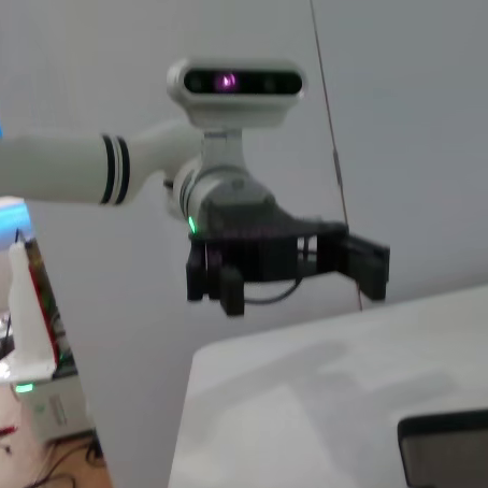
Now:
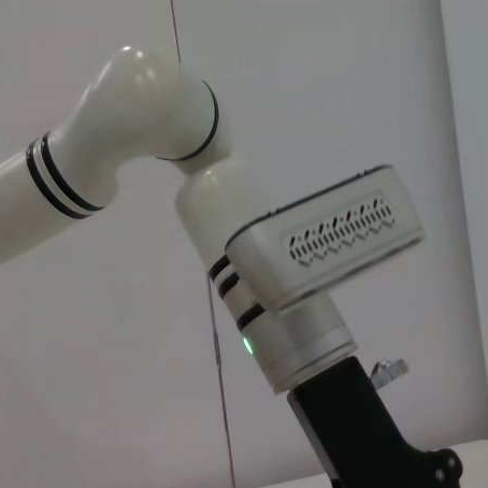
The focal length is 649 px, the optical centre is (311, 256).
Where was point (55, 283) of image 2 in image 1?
[172, 110]
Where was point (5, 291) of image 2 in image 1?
[127, 121]
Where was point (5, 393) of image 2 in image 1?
[140, 221]
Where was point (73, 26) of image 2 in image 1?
out of view
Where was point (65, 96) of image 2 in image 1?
out of view
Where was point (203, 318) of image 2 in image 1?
[323, 142]
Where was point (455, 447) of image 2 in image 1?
out of view
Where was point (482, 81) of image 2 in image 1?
out of view
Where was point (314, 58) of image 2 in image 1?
out of view
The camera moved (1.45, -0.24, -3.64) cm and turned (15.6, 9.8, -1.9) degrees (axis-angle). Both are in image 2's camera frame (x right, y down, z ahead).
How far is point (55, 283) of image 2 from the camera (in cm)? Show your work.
Same point in image 1: (172, 110)
Lens distortion: small
Corrected for the turn = (172, 110) rotated by (-15.6, -9.8, 1.9) degrees = (57, 280)
Shift in y = 280 - 283 = -3 px, too small to triangulate
Estimated depth: about 75.2 cm
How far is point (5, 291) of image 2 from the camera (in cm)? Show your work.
Same point in image 1: (127, 121)
Lens distortion: small
Corrected for the turn = (127, 121) rotated by (-15.6, -9.8, 1.9) degrees = (6, 289)
Shift in y = 289 - 291 = -2 px, too small to triangulate
Estimated depth: about 74.2 cm
